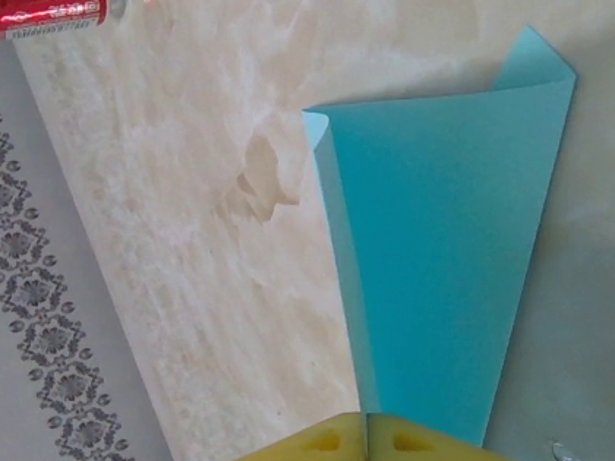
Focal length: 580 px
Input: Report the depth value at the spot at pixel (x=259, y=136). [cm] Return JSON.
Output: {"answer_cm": 19.1}
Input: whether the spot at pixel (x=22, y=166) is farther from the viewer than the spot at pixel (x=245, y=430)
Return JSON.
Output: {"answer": true}
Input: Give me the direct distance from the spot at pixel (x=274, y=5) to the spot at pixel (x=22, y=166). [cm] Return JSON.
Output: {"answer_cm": 63.2}
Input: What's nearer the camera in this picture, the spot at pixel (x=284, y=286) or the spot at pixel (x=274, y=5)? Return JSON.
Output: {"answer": "spot at pixel (x=274, y=5)"}
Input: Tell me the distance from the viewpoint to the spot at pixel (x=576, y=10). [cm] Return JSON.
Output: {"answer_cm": 8.2}
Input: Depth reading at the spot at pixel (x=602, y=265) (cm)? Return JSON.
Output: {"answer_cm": 9.2}
